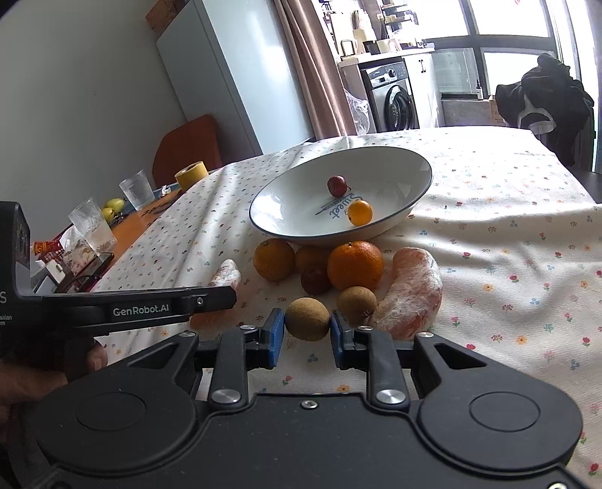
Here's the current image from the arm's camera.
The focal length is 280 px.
real distance the spot at <298, 120> to the spot at <400, 191> = 105.8 cm.
closest between the spot at <400, 191> and the spot at <286, 252> = The spot at <286, 252>.
the spot at <70, 190> or the spot at <71, 219> farther away = The spot at <70, 190>.
lens-to-spot at <194, 136> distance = 115.1 cm.
